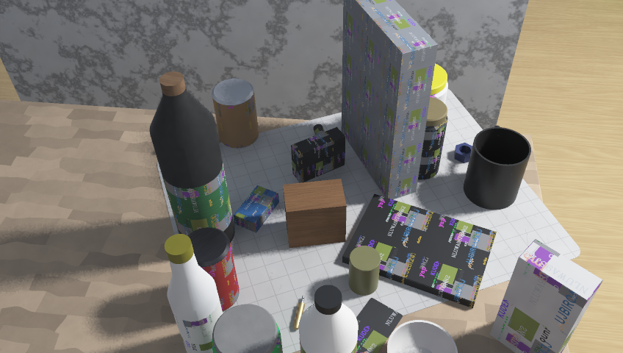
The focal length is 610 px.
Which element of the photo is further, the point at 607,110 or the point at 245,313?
the point at 607,110

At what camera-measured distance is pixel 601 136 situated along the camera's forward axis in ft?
6.625

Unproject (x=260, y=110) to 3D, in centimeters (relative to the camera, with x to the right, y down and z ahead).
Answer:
(-13.4, -17.2, 160.1)

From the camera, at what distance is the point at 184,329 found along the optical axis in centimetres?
77.0

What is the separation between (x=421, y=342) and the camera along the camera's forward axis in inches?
33.12

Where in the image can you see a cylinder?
[364, 270]

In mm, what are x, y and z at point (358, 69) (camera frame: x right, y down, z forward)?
(76, -171, 975)

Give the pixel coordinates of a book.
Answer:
(425, 248)

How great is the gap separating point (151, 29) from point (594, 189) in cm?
136.4

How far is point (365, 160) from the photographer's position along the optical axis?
3.516 feet

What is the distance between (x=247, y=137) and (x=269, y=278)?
294 millimetres

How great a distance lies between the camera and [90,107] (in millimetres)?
1220

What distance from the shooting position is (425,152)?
100.6cm

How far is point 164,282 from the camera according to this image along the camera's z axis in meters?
0.929

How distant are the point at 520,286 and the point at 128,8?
1.095 m

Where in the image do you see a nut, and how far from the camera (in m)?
[461, 155], 1.077 m

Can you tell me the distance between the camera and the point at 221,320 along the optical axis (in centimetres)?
73.3

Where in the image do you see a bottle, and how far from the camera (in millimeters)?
(190, 159), 811 millimeters

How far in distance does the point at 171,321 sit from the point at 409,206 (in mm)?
414

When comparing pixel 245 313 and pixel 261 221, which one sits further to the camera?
pixel 261 221
